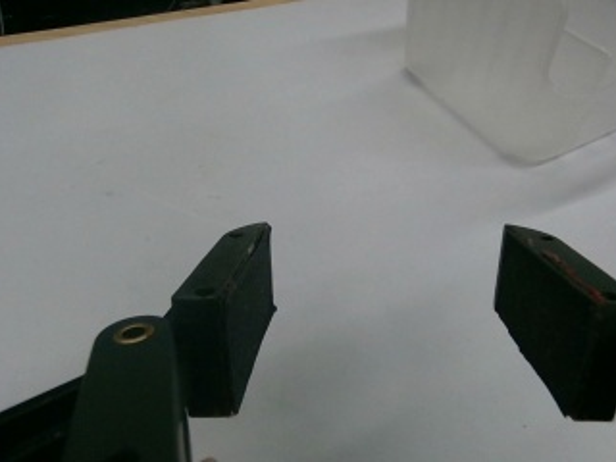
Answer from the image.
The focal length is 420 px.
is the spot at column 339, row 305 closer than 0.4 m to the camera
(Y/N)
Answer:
Y
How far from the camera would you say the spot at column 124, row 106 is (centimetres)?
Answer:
27.1 cm
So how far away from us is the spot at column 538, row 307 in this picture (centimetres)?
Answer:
8.2 cm
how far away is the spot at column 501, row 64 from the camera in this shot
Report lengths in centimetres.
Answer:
20.9 cm
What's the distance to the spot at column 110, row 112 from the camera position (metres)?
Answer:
0.268 m
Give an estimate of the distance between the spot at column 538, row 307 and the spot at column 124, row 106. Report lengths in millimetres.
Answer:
266 mm
